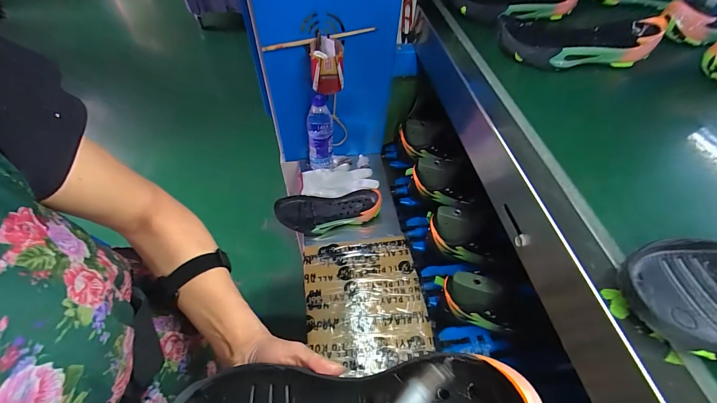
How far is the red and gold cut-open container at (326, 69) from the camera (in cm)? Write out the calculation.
Edge pixels: (326, 36), (326, 95)
Real size ≈ 11.9 cm
Size in the image = 95 - 36 = 59 px
Focal length ≈ 310 px
Depth = focal length × real size / size in the image = 310 × 11.9 / 59 = 62.5 cm
